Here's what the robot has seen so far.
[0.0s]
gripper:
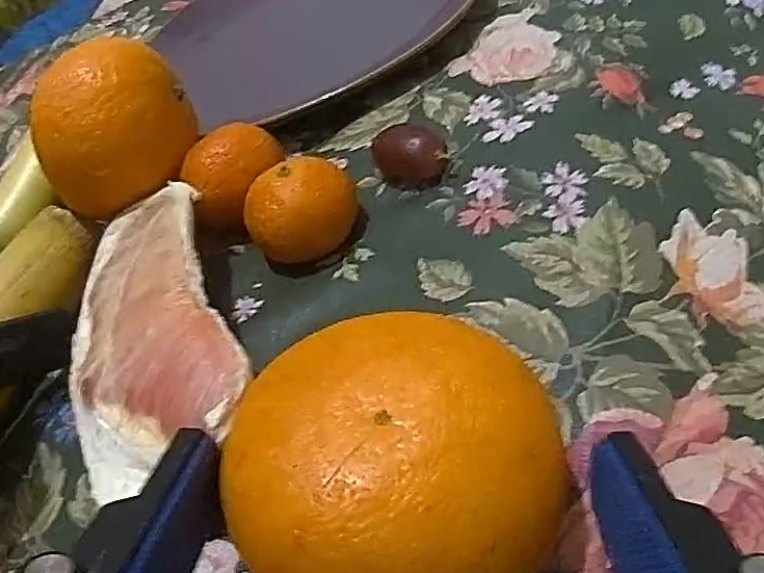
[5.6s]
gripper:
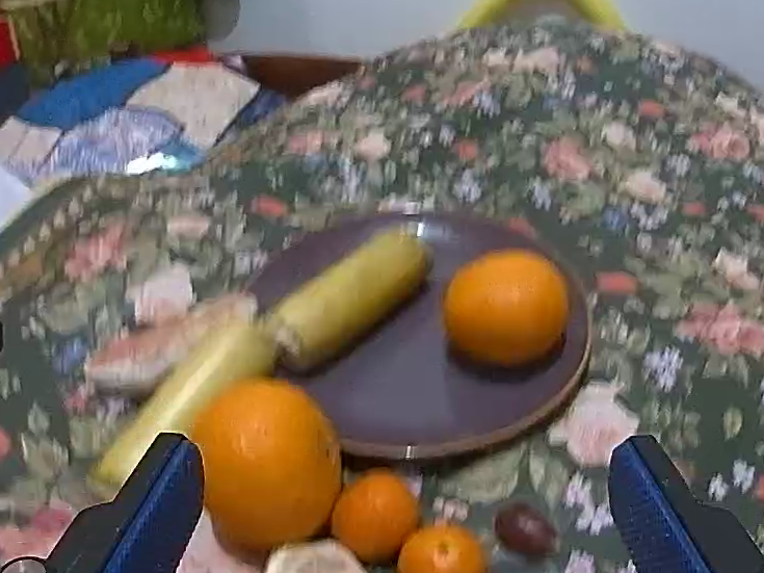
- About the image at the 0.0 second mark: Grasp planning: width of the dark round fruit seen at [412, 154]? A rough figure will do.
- Something like 23 millimetres.
